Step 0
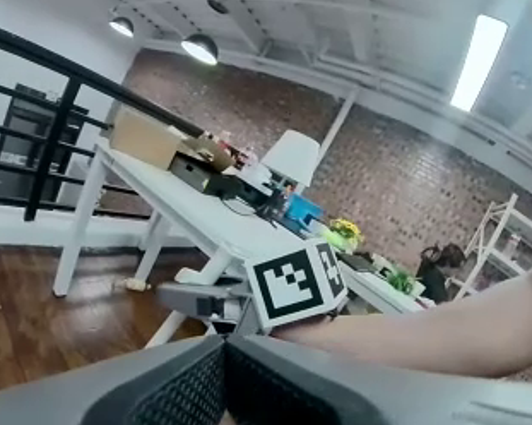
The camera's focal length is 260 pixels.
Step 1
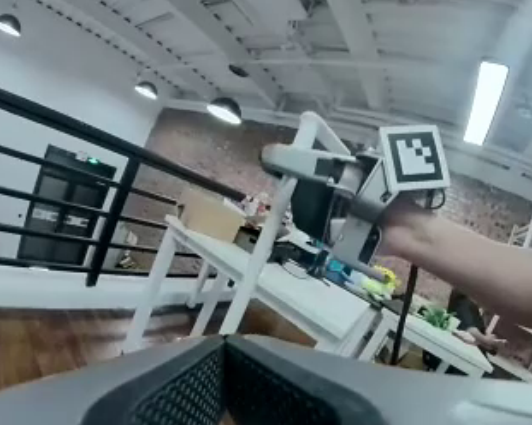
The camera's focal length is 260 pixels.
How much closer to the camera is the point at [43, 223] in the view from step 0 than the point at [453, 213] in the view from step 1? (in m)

1.90m.

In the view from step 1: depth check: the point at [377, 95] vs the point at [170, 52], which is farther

The point at [170, 52].

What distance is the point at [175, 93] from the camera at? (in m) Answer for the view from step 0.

4.83m.

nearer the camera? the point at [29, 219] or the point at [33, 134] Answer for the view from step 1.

The point at [33, 134].

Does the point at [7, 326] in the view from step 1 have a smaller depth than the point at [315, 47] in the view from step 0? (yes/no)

Yes.

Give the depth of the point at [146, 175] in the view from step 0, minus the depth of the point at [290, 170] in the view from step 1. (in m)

0.43m.

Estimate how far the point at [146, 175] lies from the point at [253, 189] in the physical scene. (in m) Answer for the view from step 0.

0.77m.

